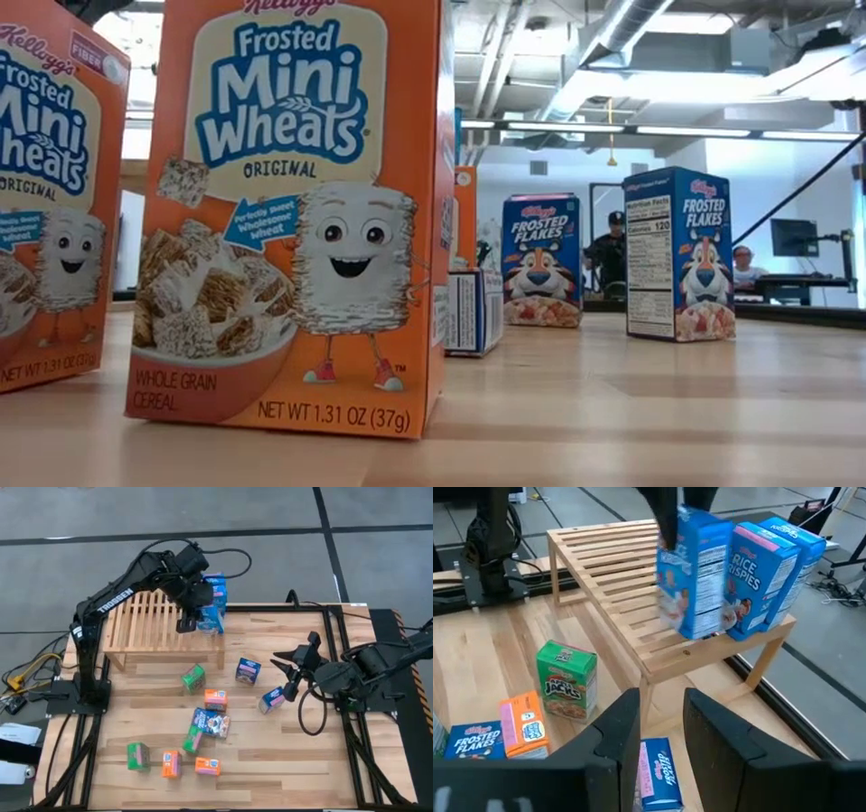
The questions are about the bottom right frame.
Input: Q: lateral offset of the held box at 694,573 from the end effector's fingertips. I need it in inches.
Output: 1.9 in to the right
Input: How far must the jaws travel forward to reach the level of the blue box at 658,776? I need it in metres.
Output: 0.125 m
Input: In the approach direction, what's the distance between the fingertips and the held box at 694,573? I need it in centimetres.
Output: 20.6 cm
